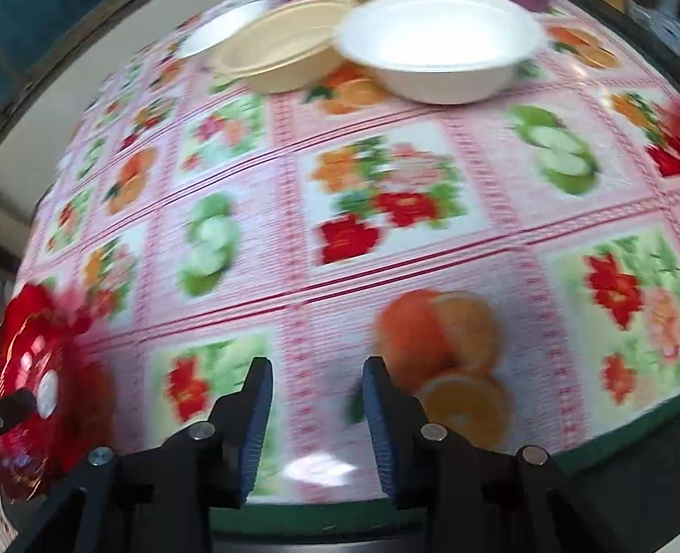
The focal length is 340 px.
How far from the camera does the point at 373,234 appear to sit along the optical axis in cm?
19.0

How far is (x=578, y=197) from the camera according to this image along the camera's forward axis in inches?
6.34

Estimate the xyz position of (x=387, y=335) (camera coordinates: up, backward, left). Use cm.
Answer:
(-2.8, -16.3, -2.3)

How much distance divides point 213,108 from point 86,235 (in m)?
0.194

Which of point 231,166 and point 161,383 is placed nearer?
point 161,383

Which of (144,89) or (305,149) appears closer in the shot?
(305,149)

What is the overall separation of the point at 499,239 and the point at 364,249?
7.4 cm

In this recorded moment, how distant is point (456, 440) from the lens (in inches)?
2.92

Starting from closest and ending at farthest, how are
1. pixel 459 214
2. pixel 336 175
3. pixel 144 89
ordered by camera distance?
pixel 459 214 → pixel 336 175 → pixel 144 89

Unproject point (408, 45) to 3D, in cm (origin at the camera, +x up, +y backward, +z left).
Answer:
(19.2, -23.4, -6.1)

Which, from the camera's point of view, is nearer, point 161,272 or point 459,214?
point 459,214

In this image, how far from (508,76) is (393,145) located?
0.097 metres

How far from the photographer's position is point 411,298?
0.550ft

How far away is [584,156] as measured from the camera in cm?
17.0

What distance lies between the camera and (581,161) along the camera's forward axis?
0.170 meters

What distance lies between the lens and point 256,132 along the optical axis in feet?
0.866

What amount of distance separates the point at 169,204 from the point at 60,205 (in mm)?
263

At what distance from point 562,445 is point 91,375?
1.020ft

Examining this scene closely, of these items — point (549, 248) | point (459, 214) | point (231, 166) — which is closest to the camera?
point (549, 248)

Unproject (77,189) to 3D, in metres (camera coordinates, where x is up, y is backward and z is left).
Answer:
(0.121, -0.352, 0.351)

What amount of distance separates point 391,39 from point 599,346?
26.1 cm

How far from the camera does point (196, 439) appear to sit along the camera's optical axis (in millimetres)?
71

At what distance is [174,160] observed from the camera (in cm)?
28.8
